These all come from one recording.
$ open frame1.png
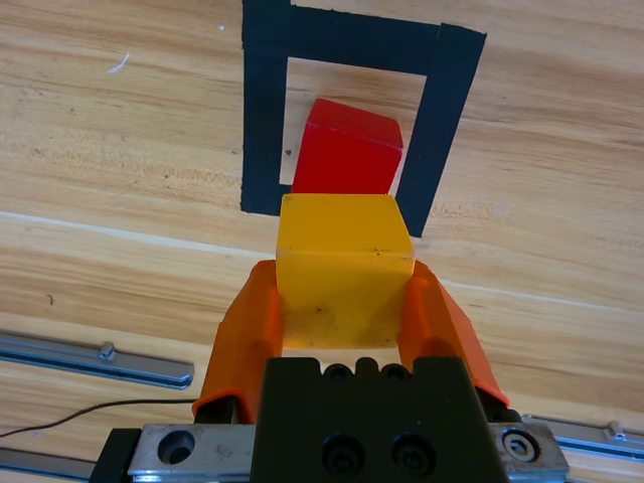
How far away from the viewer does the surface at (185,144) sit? ~20.2 cm
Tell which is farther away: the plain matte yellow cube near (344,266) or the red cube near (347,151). the red cube
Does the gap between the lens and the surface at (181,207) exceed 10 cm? yes
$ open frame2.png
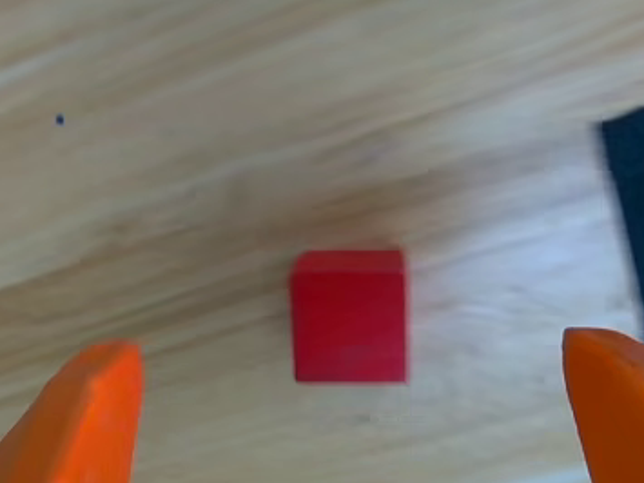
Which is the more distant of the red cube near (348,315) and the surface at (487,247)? the surface at (487,247)
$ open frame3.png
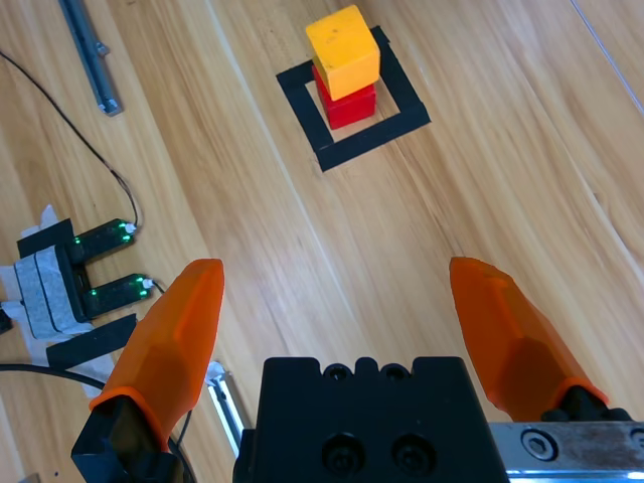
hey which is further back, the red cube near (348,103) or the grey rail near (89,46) the grey rail
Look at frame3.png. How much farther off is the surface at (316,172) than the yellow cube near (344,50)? ~7.5 cm
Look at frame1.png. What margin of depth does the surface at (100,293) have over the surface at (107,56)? ~8.8 cm
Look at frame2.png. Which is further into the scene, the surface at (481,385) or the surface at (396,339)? the surface at (481,385)
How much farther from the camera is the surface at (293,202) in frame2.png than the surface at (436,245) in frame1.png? 5.4 cm
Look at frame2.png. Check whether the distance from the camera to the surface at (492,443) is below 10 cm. no
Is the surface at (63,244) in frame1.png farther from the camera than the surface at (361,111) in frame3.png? no
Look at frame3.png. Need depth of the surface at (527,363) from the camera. ~10.1 cm
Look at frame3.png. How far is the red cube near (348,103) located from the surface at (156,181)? ~18.5 cm
